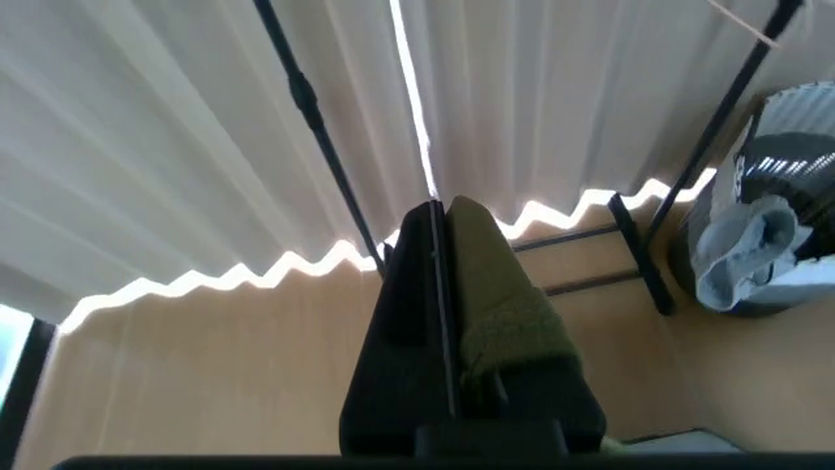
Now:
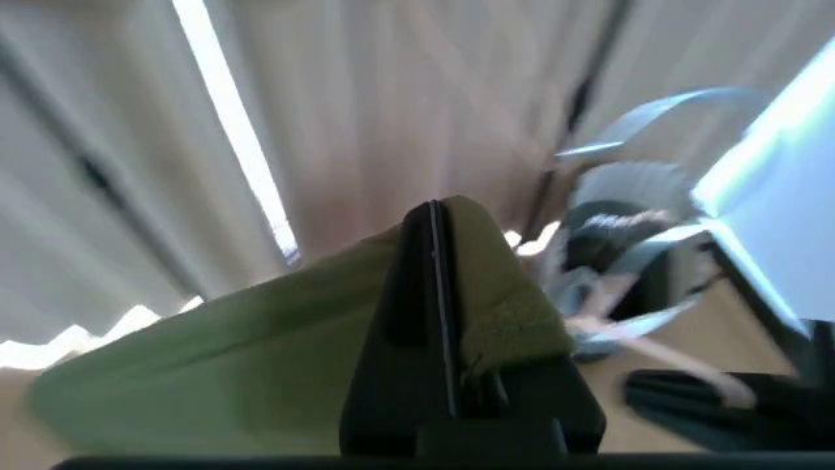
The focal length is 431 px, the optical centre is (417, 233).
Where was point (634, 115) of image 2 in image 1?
out of view
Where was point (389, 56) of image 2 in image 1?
out of view
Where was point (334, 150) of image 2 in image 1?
[490, 87]
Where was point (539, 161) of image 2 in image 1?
[710, 90]
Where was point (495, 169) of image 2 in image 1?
[654, 104]
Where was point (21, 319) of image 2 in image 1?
[212, 252]
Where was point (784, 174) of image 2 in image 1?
out of view
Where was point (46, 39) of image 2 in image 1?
out of view
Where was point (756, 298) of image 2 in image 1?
out of view
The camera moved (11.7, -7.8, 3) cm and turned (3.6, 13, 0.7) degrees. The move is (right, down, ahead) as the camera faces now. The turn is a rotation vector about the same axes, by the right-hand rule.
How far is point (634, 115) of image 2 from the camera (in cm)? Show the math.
Match in image 1: out of view, so can't triangulate
Estimated depth ≈ 110.6 cm
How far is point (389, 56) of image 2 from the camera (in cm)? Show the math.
Match in image 1: out of view, so can't triangulate
Estimated depth ≈ 78.3 cm
